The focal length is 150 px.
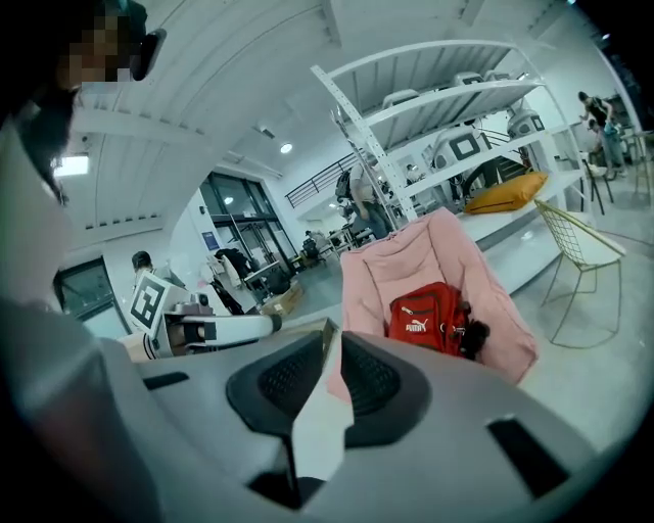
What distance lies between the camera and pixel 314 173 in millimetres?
6001

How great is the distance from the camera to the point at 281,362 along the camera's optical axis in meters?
0.068

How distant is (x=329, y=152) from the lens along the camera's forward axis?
5.626m

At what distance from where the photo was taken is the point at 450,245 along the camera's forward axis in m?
0.559

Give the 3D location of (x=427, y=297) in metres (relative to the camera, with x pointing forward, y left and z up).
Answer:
(0.535, -0.374, -0.156)

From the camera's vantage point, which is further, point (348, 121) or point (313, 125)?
point (313, 125)

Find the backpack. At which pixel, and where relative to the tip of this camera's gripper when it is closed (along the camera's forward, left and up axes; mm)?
[428, 315], offset (384, -361, -157)

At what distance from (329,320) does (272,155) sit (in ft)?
21.442

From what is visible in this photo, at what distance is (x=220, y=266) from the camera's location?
8.798ft

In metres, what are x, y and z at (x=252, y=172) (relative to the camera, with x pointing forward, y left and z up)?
(5.446, 3.222, 3.512)

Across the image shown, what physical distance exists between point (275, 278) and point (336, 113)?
7.965 ft

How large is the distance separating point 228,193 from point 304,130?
3580 mm

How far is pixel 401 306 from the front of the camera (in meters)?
0.575

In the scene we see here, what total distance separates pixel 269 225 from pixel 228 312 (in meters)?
4.098

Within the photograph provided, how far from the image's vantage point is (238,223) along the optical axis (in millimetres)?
4348

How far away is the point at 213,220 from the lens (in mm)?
3442

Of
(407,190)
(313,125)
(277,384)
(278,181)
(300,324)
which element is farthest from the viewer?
(278,181)

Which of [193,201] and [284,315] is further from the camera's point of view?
[193,201]
